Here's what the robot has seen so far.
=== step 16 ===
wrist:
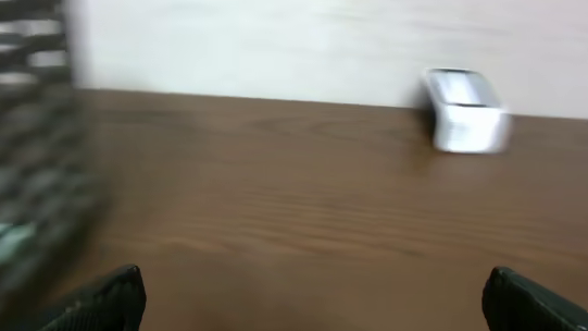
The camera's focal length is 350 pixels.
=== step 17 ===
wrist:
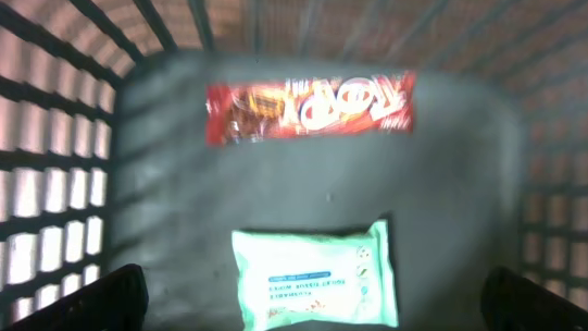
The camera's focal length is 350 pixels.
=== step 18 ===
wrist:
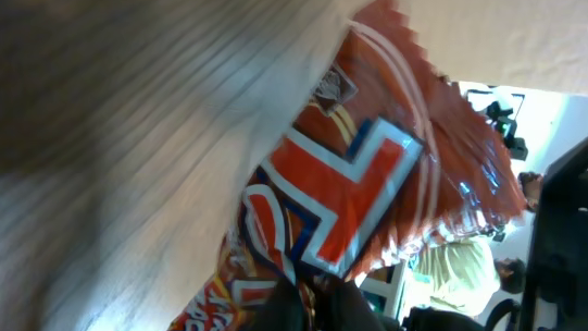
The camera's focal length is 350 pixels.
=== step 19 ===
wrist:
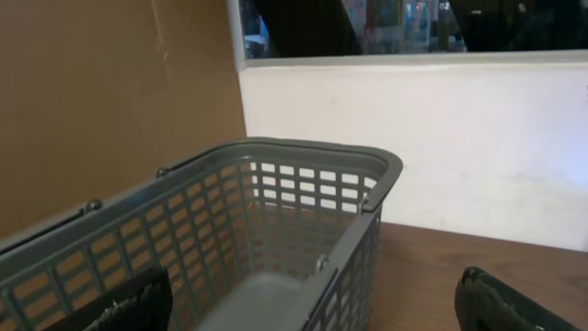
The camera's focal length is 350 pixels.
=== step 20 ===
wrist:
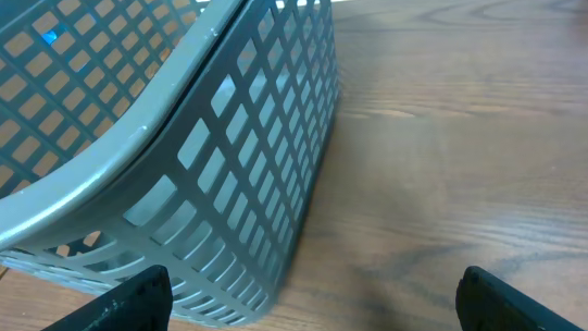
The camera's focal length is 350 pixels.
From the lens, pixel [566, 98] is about forty-two centimetres away.
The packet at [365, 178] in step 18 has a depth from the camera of eight centimetres.
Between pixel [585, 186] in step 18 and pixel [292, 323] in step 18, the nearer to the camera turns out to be pixel [292, 323] in step 18.
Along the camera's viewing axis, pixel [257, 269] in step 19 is sixty-four centimetres out.
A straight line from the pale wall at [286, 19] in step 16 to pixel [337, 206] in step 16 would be thirty-two centimetres long.
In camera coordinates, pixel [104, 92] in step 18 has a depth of ten centimetres.
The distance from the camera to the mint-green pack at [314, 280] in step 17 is twenty-eight centimetres.
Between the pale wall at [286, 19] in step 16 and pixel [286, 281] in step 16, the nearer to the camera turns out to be pixel [286, 281] in step 16.
